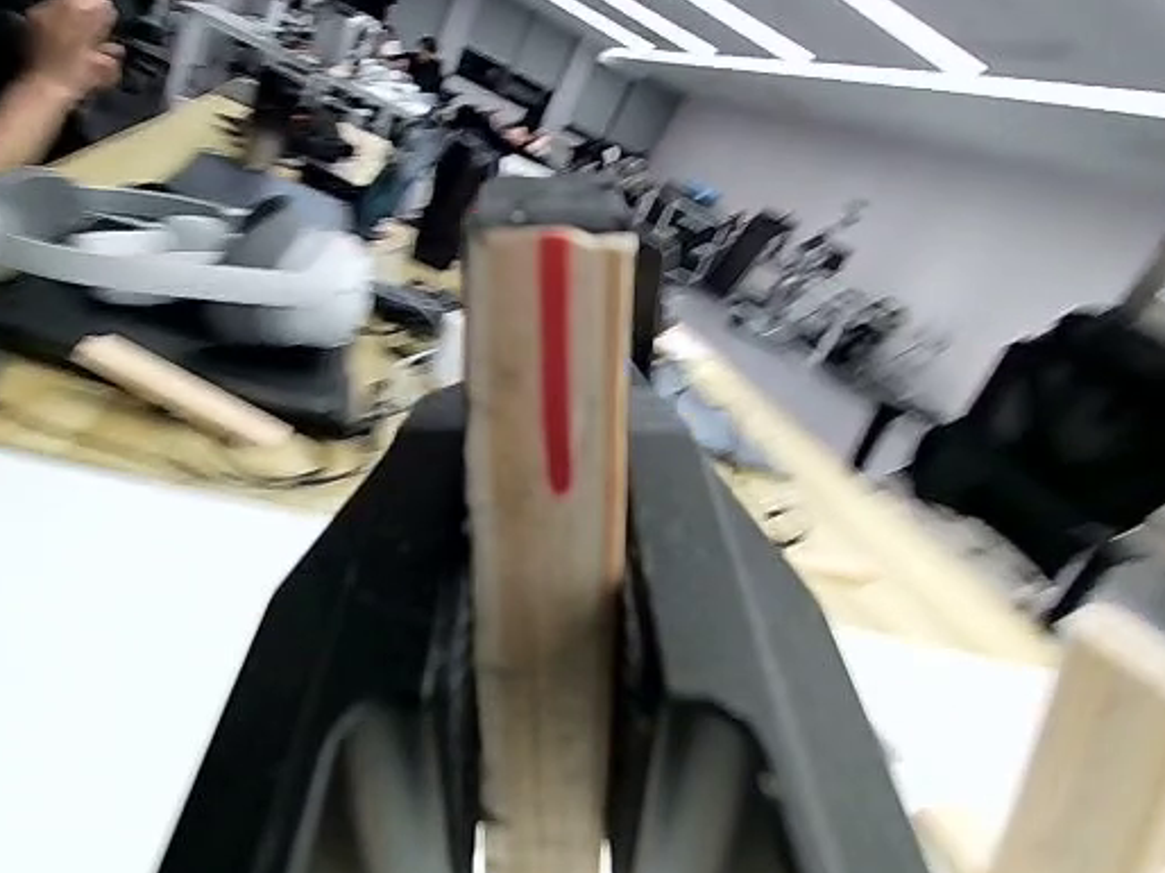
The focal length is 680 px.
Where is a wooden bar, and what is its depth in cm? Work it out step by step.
Position in the image: (545, 563)
Edges: (470, 553), (624, 560)
Apparent size = sqrt((624 - 470)^2 + (560 - 553)^2) = 154 px
Physical size ≈ 1.3 cm
Distance = focal length * physical size / apparent size = 680 * 1.3 / 154 = 5.7 cm
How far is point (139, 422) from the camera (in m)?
0.466
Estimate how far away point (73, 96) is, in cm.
91.2
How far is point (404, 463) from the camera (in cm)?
7.0
